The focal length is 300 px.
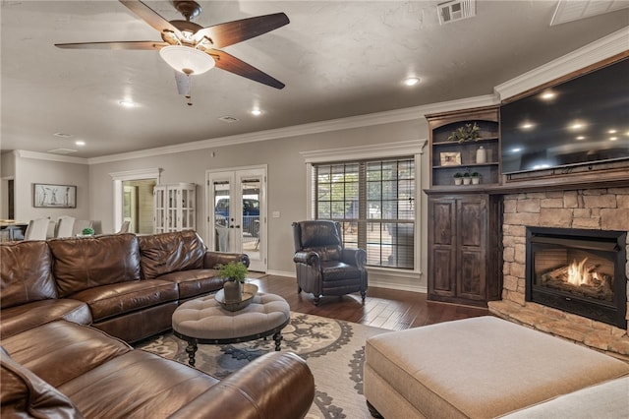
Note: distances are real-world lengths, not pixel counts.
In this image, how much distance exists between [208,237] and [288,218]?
82.9 inches

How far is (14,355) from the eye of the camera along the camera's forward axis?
1.45 m

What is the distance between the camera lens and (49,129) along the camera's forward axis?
18.4 feet

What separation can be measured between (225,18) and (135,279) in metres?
2.63

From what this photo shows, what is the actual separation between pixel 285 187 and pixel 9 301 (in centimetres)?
397

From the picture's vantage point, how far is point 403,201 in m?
4.69

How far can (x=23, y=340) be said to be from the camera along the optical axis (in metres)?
1.61

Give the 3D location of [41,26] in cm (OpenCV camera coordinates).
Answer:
(-220, -148, 245)

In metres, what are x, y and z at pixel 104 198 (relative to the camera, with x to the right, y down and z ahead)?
(-5.82, -0.31, 8.40)

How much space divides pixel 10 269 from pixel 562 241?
16.4 ft

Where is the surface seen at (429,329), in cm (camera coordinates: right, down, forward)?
(66, 68, 173)

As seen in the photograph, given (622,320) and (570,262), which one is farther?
(570,262)

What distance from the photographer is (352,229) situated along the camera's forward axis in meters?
5.12

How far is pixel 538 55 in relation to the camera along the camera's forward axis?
297 centimetres

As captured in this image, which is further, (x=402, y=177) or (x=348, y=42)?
(x=402, y=177)

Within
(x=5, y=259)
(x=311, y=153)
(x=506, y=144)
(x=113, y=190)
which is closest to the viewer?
(x=5, y=259)

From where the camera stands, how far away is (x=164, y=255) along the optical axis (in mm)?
3506

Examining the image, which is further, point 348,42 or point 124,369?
point 348,42

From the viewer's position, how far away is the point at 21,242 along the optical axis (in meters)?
2.53

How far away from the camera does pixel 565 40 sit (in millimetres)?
2701

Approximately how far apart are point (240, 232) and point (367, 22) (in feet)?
15.4

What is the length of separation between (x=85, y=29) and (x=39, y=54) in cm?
84

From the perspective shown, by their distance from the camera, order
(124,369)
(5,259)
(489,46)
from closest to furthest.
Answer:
(124,369), (5,259), (489,46)
